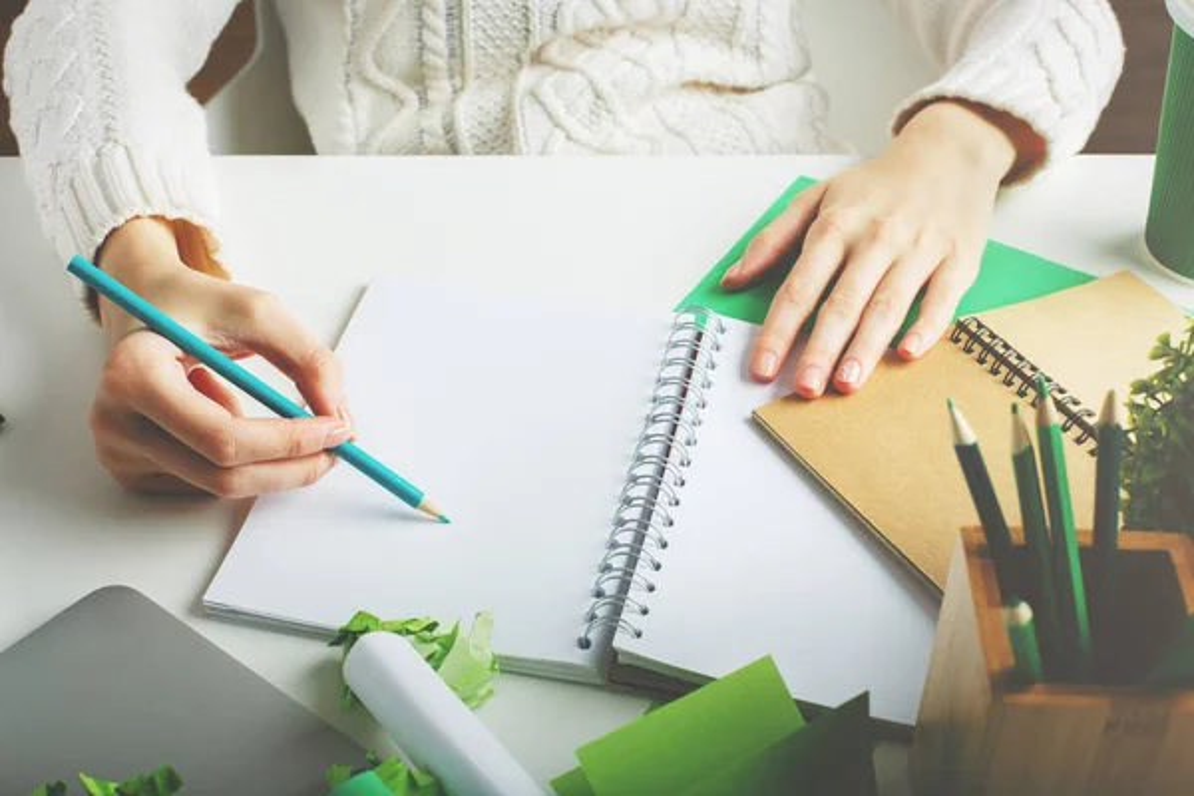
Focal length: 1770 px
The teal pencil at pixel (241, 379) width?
Around 0.6 cm
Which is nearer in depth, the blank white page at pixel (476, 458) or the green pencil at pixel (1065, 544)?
The green pencil
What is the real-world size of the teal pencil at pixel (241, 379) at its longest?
Around 17.9 cm
